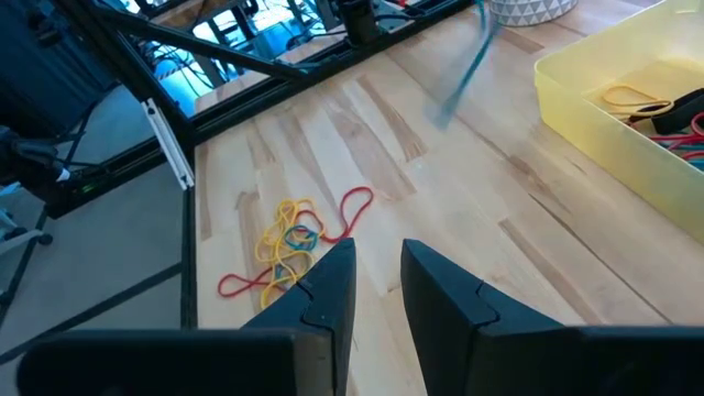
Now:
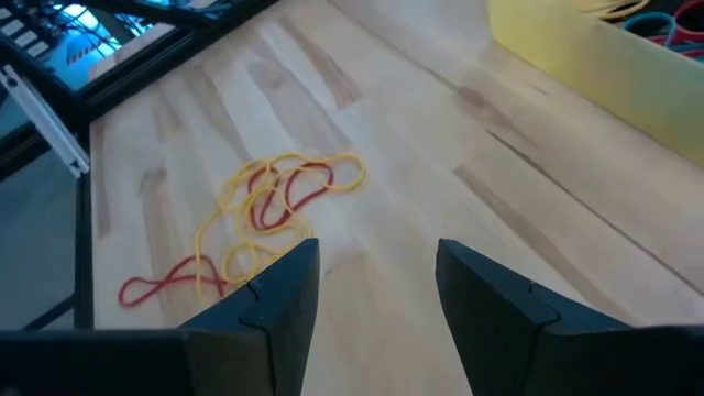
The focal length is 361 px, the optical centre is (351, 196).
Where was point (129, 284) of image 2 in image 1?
[226, 279]
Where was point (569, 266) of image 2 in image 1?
[586, 309]
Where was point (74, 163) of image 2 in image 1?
[183, 177]
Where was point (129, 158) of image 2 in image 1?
[227, 179]
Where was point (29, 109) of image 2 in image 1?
[158, 131]
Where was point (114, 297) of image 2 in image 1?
[214, 288]
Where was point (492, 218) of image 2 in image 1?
[527, 264]
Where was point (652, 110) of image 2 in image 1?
[665, 195]
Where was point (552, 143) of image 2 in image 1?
[582, 211]
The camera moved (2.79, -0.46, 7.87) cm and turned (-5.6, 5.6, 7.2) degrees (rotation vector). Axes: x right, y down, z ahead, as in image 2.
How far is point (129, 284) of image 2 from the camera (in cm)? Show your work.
In image 1: (226, 279)
Lens distortion: small
Without the rotation = (226, 279) rotated by (5.6, -5.6, -7.2) degrees = (198, 262)
Disparity in x = 198 - 129 = 69 px
Pixels from centre = 198 - 351 = -153 px
Depth = (focal length * move right - pixels from centre * move ahead) / disparity = (361 * 2.79 - (-153) * 7.87) / 69 = (1007.19 - (-1204.11)) / 69 = 2211.3 / 69 = 32.0 cm
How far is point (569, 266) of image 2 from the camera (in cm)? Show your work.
In image 1: (586, 309)
Lens distortion: small
Without the rotation = (586, 309) rotated by (5.6, -5.6, -7.2) degrees = (544, 241)
Disparity in x = 544 - 569 = -25 px
Pixels from centre = 544 - 351 = 193 px
Depth = (focal length * move right - pixels from centre * move ahead) / disparity = (361 * 2.79 - 193 * 7.87) / (-25) = (1007.19 - 1518.91) / (-25) = -511.72 / (-25) = 20.5 cm
